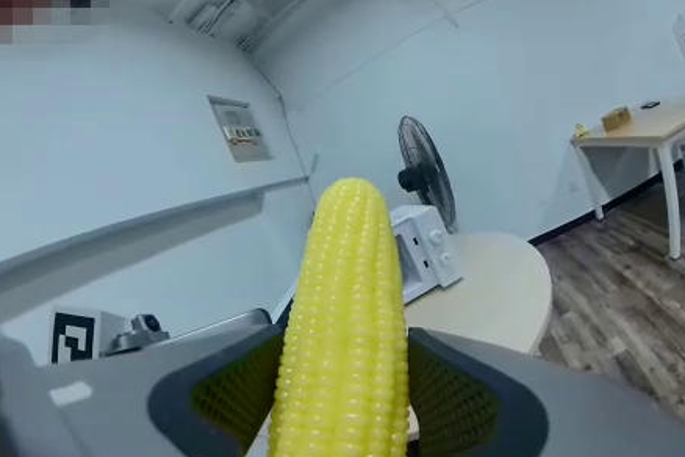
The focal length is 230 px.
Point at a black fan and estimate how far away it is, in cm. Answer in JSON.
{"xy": [426, 177], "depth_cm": 148.6}
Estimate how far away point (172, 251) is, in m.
1.029
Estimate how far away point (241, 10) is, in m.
1.607
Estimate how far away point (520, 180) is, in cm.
171.8
